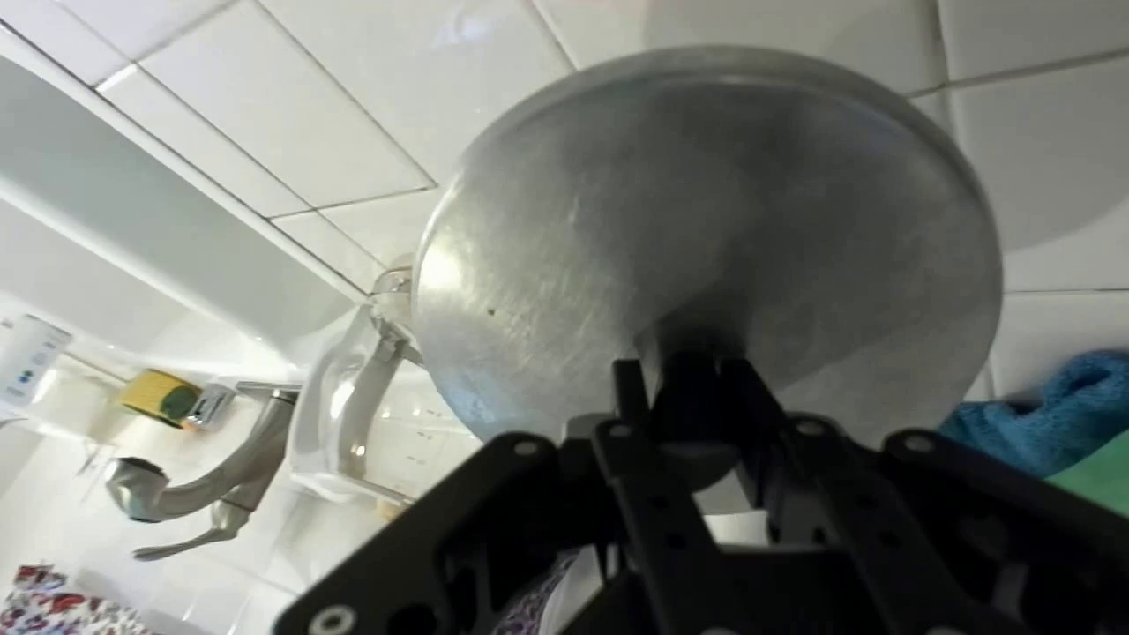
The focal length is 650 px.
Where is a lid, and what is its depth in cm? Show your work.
Position in the image: (564, 221)
Endpoints: (421, 240), (999, 247)
Apparent size = sqrt((999 - 421)^2 + (247 - 240)^2) = 578 px
Physical size ≈ 13.5 cm
Distance = focal length * physical size / apparent size = 650 * 13.5 / 578 = 15.2 cm
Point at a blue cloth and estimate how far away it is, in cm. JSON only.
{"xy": [1050, 414], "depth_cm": 29.7}
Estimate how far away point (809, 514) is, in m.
0.104
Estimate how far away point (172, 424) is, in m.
1.190
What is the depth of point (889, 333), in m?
0.160
